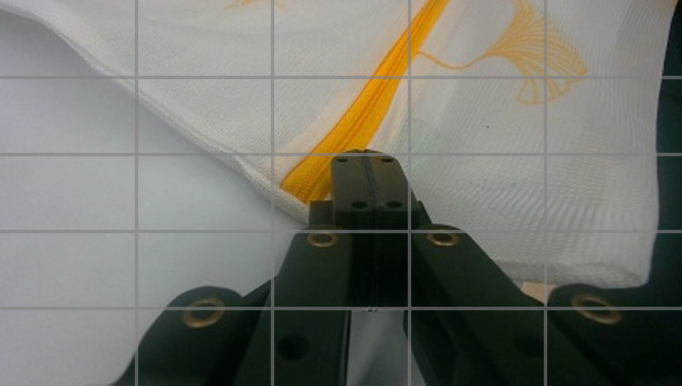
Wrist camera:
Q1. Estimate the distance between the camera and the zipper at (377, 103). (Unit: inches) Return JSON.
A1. {"value_in": 4.9}

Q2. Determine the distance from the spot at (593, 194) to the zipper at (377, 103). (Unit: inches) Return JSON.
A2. {"value_in": 2.8}

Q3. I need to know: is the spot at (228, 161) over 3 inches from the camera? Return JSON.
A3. {"value": true}

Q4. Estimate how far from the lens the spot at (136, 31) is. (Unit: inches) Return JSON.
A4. {"value_in": 5.8}

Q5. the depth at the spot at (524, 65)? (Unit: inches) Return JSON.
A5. {"value_in": 5.6}

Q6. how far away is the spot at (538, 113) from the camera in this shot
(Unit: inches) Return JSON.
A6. {"value_in": 4.9}

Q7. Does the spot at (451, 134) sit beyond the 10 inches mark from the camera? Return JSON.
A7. {"value": false}

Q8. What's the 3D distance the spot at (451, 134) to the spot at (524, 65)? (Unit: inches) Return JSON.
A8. {"value_in": 2.1}

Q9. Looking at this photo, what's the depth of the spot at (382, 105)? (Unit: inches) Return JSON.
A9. {"value_in": 4.9}

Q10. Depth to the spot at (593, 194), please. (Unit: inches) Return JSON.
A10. {"value_in": 4.1}

